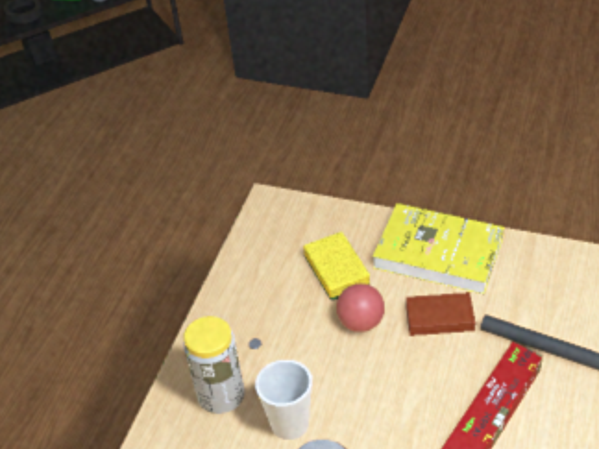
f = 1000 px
(1) How far from the camera would you say the book near (439, 248) is?
Solution: 5.0 feet
(2) Looking at this photo, what's the depth of the surface at (370, 305)?
Solution: 4.6 feet
(3) Which one's further back, the ball near (361, 307) or the surface at (448, 204)?
Solution: The surface at (448, 204)
